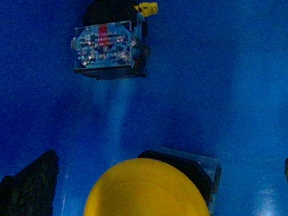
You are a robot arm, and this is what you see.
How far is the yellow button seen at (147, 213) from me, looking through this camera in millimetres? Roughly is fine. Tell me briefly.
I'd estimate 76mm.
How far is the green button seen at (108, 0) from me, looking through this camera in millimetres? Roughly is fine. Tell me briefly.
I'd estimate 151mm.
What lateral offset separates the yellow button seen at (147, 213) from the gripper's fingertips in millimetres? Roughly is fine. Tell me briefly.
My estimate is 8mm left.
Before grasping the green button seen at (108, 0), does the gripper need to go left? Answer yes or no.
Yes
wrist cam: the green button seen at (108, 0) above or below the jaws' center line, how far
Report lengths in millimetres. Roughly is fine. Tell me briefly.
About 41mm up.
